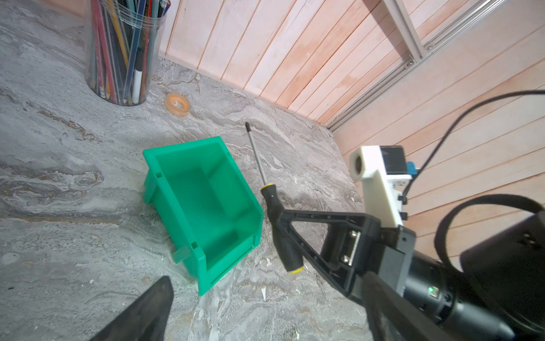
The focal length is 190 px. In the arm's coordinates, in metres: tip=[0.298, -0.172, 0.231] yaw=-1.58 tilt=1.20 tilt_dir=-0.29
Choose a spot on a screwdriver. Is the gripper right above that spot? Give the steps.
Screwdriver: pixel (290, 255)
Spot straight below the gripper: (161, 312)
Offset right in the picture ≈ 0.068 m
Offset up in the picture ≈ 0.037 m
Picture right, in the arm's axes = (cos(yaw), sin(yaw)) = (cos(-1.58), sin(-1.58)) = (-0.009, -1.000)
Picture up, in the arm's axes = (-sin(yaw), cos(yaw)) = (1.000, -0.009)
Move = offset right × picture right + offset up × picture up = 0.068 × (-0.009, -1.000) + 0.037 × (1.000, -0.009) = (0.036, -0.068) m
Goal = tip + move = (0.298, -0.172) + (0.036, -0.068) = (0.334, -0.240) m
Length of the move = √(0.036² + (-0.068)²) = 0.077 m
Lined up (within 0.02 m)? 0.077 ≥ 0.02, so no
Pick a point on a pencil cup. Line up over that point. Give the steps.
Pencil cup: pixel (123, 30)
Spot straight below the gripper: (161, 312)
Offset right in the picture ≈ -0.153 m
Offset up in the picture ≈ 0.266 m
Picture right, in the arm's axes = (cos(yaw), sin(yaw)) = (cos(-1.58), sin(-1.58)) = (-0.009, -1.000)
Picture up, in the arm's axes = (-sin(yaw), cos(yaw)) = (1.000, -0.009)
Move = offset right × picture right + offset up × picture up = -0.153 × (-0.009, -1.000) + 0.266 × (1.000, -0.009) = (0.267, 0.151) m
Goal = tip + move = (0.298, -0.172) + (0.267, 0.151) = (0.565, -0.021) m
Length of the move = √(0.267² + 0.151²) = 0.307 m
Lined up before moving (within 0.02 m)? 0.307 ≥ 0.02, so no
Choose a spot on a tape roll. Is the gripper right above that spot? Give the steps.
Tape roll: pixel (176, 103)
Spot straight below the gripper: (161, 312)
Offset right in the picture ≈ -0.074 m (measured in the arm's xy plane; from this camera angle, the point appears right of the landing spot)
Offset up in the picture ≈ 0.324 m
Picture right, in the arm's axes = (cos(yaw), sin(yaw)) = (cos(-1.58), sin(-1.58)) = (-0.009, -1.000)
Picture up, in the arm's axes = (-sin(yaw), cos(yaw)) = (1.000, -0.009)
Move = offset right × picture right + offset up × picture up = -0.074 × (-0.009, -1.000) + 0.324 × (1.000, -0.009) = (0.325, 0.071) m
Goal = tip + move = (0.298, -0.172) + (0.325, 0.071) = (0.623, -0.101) m
Length of the move = √(0.325² + 0.071²) = 0.333 m
Lined up (within 0.02 m)? 0.333 ≥ 0.02, so no
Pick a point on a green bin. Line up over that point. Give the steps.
Green bin: pixel (197, 189)
Spot straight below the gripper: (161, 312)
Offset right in the picture ≈ 0.006 m
Offset up in the picture ≈ 0.168 m
Picture right, in the arm's axes = (cos(yaw), sin(yaw)) = (cos(-1.58), sin(-1.58)) = (-0.009, -1.000)
Picture up, in the arm's axes = (-sin(yaw), cos(yaw)) = (1.000, -0.009)
Move = offset right × picture right + offset up × picture up = 0.006 × (-0.009, -1.000) + 0.168 × (1.000, -0.009) = (0.168, -0.008) m
Goal = tip + move = (0.298, -0.172) + (0.168, -0.008) = (0.466, -0.180) m
Length of the move = √(0.168² + (-0.008)²) = 0.168 m
Lined up before moving (within 0.02 m)? 0.168 ≥ 0.02, so no
